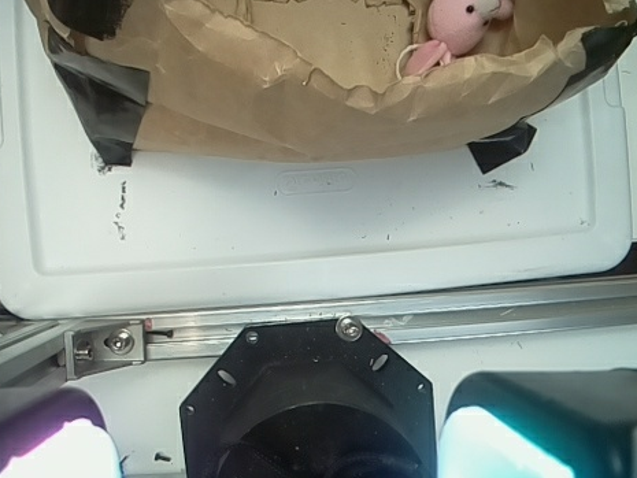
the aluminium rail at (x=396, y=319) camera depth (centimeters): 28.2
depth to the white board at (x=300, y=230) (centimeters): 28.0
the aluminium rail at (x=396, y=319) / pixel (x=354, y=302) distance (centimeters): 2.8
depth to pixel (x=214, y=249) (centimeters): 27.3
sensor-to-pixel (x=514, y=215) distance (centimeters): 29.9
